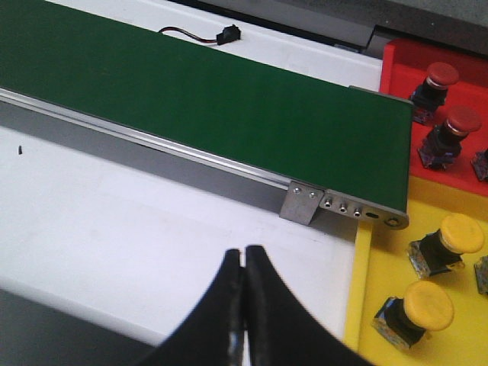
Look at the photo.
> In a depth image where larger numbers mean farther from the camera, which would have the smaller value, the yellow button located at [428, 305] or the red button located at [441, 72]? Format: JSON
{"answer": "the yellow button"}
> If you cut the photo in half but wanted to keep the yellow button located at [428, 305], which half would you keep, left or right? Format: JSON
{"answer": "right"}
